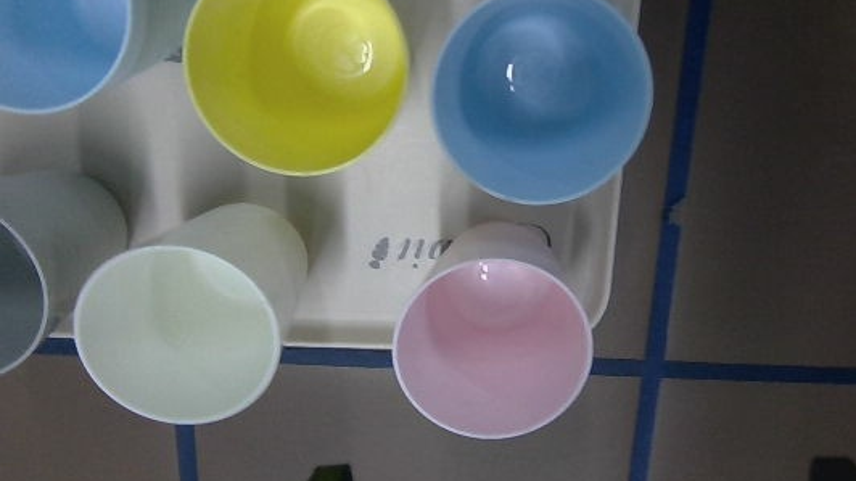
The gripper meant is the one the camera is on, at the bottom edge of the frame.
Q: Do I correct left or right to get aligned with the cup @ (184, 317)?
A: left
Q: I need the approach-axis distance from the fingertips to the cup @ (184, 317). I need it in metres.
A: ~0.174 metres
